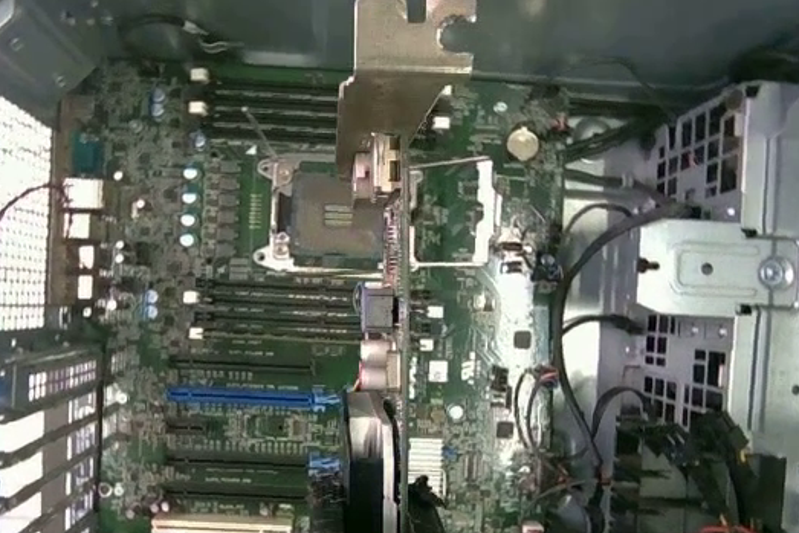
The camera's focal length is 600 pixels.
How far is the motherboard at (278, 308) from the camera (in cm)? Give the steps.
Physical size ≈ 28.8 cm
Edge pixels: (92, 320), (548, 291)
Size in pixels = √((548 − 92)² + (320 − 291)²) = 457 px
Depth = focal length × physical size / size in pixels = 600 × 28.8 / 457 = 37.8 cm
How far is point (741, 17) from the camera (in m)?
0.28
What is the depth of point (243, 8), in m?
0.30
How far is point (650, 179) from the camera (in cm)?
39.7
